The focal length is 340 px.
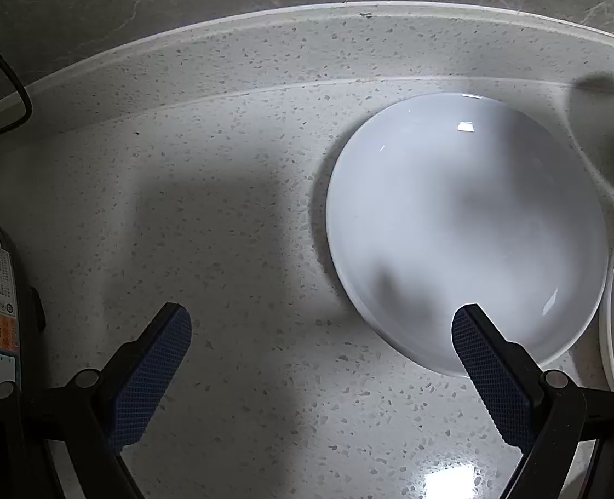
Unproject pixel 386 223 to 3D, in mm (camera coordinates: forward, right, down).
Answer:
(187, 45, -14)

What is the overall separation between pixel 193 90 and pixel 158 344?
20.6 centimetres

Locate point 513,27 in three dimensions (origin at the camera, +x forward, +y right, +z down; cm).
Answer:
(16.8, 14.7, -15.5)

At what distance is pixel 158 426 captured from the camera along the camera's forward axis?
0.521 ft

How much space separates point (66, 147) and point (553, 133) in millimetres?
411

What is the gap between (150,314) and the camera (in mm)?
182

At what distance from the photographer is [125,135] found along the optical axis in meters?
0.233

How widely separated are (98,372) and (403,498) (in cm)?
15.4

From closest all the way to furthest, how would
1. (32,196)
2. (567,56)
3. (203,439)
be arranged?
(203,439), (567,56), (32,196)

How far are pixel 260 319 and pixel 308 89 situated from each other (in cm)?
16.6

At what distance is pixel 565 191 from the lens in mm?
164

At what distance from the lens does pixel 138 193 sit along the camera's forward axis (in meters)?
0.212

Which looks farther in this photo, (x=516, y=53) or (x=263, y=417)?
(x=516, y=53)

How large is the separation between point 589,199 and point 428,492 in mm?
190

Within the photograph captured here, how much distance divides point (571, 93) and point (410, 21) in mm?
174

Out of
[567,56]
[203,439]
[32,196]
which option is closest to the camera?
[203,439]

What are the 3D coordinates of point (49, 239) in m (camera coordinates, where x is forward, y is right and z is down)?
(0.208, -0.201, -0.002)

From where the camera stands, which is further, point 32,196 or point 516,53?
point 32,196

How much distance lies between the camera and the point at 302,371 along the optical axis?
165 millimetres

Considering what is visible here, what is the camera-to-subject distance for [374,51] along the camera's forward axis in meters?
0.202

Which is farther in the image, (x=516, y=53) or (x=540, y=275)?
(x=516, y=53)

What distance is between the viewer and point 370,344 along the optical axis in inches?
6.54

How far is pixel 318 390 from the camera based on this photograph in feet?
0.527
